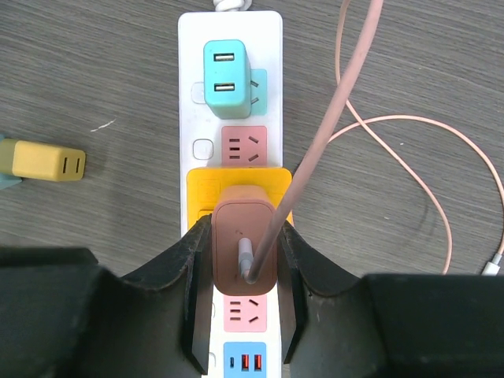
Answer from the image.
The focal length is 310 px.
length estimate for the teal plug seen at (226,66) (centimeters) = 4.9
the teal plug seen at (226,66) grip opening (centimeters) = 2.8
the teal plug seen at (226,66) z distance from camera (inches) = 7.2
